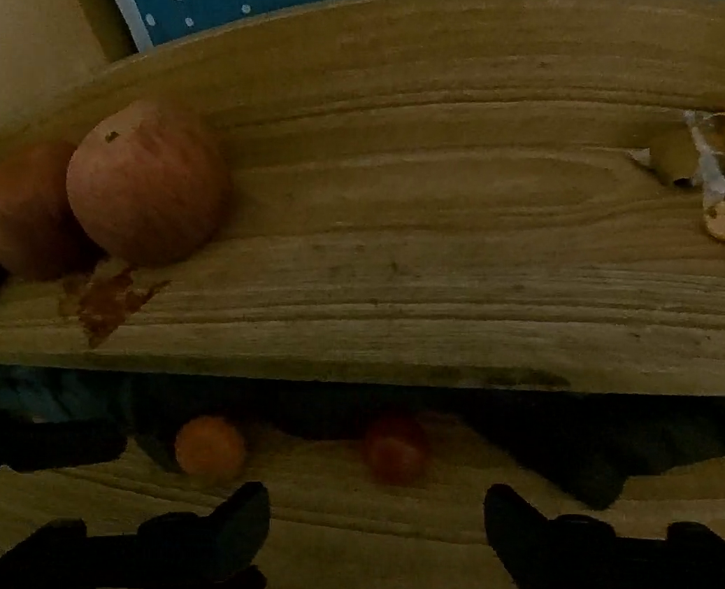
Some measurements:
the wooden shelf seen at 440,278 depth from viewpoint (centimeters) ... 16.0
the small red fruit seen at 396,458 range from camera (centimeters) ... 17.8
3D dist the small red fruit seen at 396,458 to point 401,458 (centimeters) ... 0.2
point-to-point distance point 565,85–the wooden shelf seen at 440,278 (centimeters) ... 9.2
closest between point 565,85 and point 15,45 ... point 565,85
measured depth of the dried stain seen at 104,301 (centimeters) ... 20.0
point 401,458 camera depth (centimeters) ... 17.7
camera range to point 345,264 (centimeters) ... 17.5
